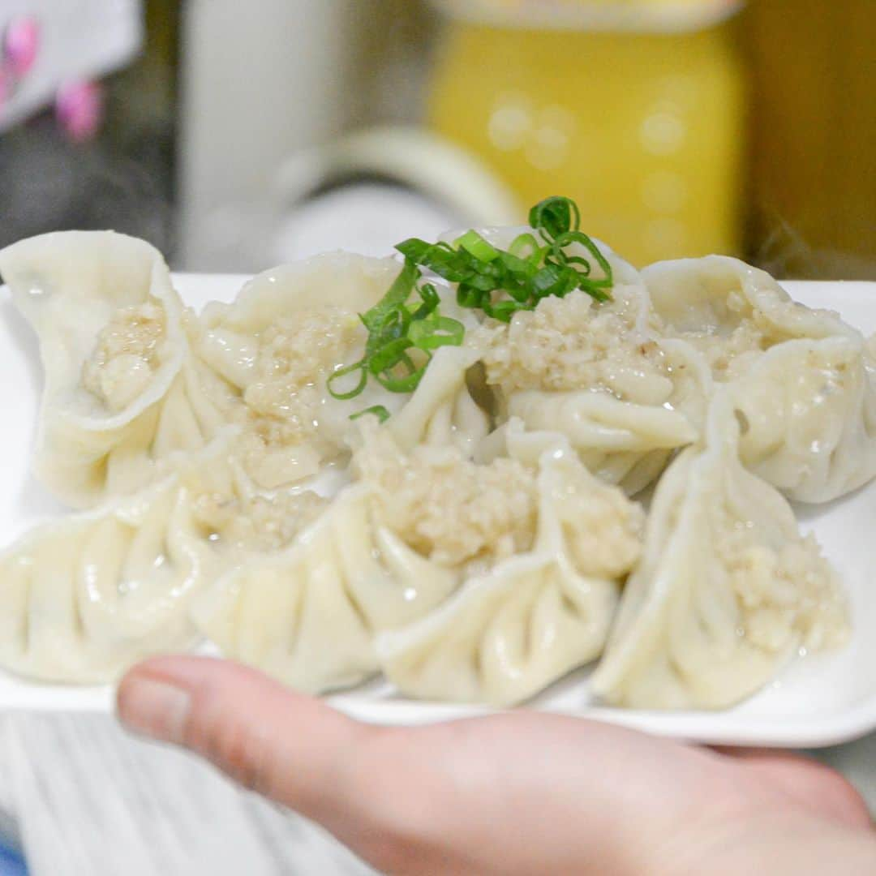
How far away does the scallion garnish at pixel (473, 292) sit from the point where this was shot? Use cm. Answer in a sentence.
The scallion garnish at pixel (473, 292) lies at roughly 40.4cm from the camera.

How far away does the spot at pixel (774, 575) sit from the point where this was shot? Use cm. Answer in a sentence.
The spot at pixel (774, 575) lies at roughly 35.9cm from the camera.

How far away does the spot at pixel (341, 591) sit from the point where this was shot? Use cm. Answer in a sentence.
The spot at pixel (341, 591) lies at roughly 36.8cm from the camera.

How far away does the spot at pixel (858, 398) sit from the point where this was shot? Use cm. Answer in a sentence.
The spot at pixel (858, 398) lies at roughly 39.3cm from the camera.

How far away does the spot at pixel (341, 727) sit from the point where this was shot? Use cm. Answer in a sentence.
The spot at pixel (341, 727) lies at roughly 31.6cm from the camera.

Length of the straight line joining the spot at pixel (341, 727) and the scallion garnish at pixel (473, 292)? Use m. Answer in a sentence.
distance from the spot at pixel (341, 727) to the scallion garnish at pixel (473, 292) is roughly 0.133m

